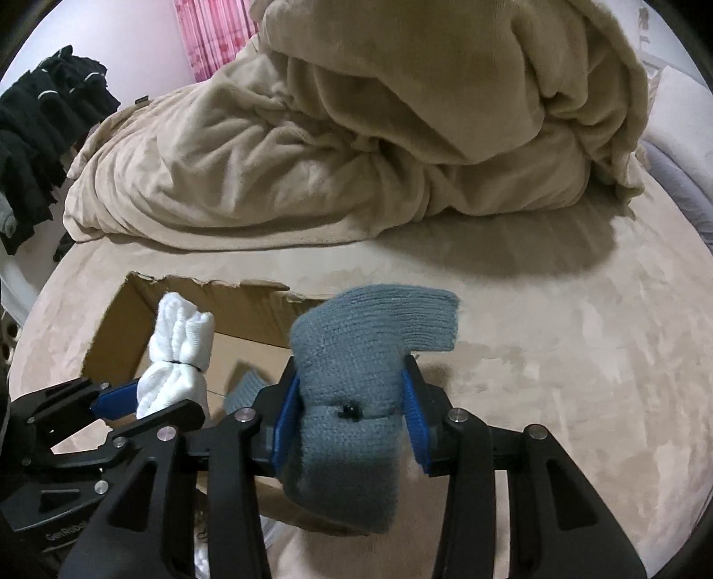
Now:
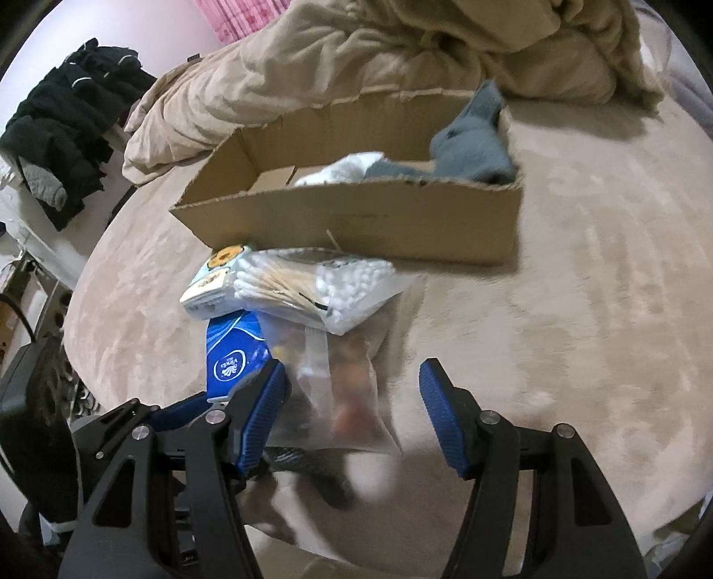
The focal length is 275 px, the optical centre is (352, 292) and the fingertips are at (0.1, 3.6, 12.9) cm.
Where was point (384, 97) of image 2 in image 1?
[269, 291]
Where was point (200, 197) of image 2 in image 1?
[99, 367]
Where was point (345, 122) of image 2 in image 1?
[232, 305]
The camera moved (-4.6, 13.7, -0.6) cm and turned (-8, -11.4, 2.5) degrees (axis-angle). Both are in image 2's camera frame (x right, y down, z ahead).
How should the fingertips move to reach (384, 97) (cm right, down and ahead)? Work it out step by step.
Match in image 1: (269, 291)
Lens distortion: too large to triangulate
Estimated depth ≈ 18.1 cm
Right of the camera ≈ 2.7 cm
Down from the camera ≈ -15.8 cm
From the fingertips = (right, down, depth) − fingertips = (2.7, -15.8, 18.1) − (0.1, 3.6, 12.9) = (2.6, -19.4, 5.2) cm
Between the fingers? no
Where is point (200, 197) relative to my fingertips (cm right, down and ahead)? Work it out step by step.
Match in image 1: (99, 367)
Lens distortion: too large to triangulate
Estimated depth ≈ 21.6 cm
Right of the camera ≈ -14.1 cm
Down from the camera ≈ -8.8 cm
From the fingertips = (right, down, depth) − fingertips = (-14.1, -8.8, 21.6) − (0.1, 3.6, 12.9) = (-14.2, -12.4, 8.7) cm
Between the fingers? no
